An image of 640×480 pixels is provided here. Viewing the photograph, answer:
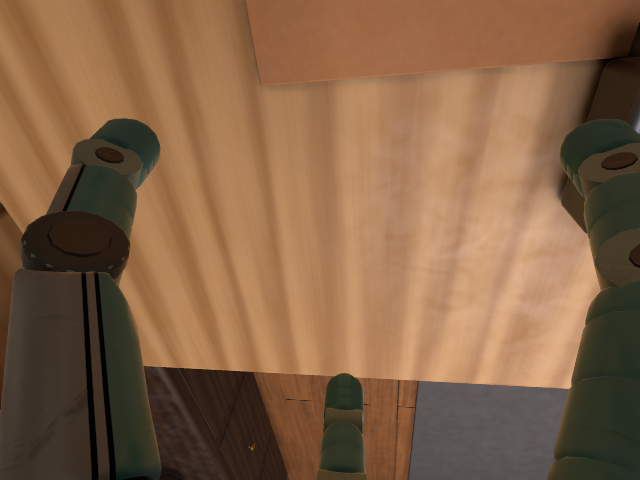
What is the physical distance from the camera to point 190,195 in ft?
1.00

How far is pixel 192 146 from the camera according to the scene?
0.28m

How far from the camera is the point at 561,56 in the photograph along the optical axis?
0.681ft

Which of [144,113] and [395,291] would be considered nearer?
[144,113]

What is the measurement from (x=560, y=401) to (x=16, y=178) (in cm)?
191.7

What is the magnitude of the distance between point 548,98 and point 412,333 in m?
0.24

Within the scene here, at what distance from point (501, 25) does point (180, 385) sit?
1.16 m

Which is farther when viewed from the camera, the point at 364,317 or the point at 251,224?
the point at 364,317

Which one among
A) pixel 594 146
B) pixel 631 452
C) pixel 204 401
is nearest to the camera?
pixel 631 452

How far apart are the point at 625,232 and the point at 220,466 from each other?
5.218ft

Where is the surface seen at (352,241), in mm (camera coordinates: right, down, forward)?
(28, 1, 311)

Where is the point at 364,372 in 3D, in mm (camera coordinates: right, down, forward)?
(52, 156, 418)

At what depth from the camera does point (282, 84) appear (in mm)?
242

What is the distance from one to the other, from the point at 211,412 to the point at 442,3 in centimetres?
136.7

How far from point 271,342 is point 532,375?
0.943 feet

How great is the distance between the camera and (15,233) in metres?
0.45

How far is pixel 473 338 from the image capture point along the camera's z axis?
36.2 cm

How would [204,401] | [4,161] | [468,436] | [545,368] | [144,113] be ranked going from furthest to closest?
[468,436] → [204,401] → [545,368] → [4,161] → [144,113]

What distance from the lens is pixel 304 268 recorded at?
0.34m

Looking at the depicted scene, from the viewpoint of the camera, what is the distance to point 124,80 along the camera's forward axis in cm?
25.4

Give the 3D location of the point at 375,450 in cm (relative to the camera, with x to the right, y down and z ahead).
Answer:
(31.5, 119.6, 201.8)

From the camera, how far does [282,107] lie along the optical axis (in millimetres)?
251

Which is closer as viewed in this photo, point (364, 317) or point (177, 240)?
point (177, 240)
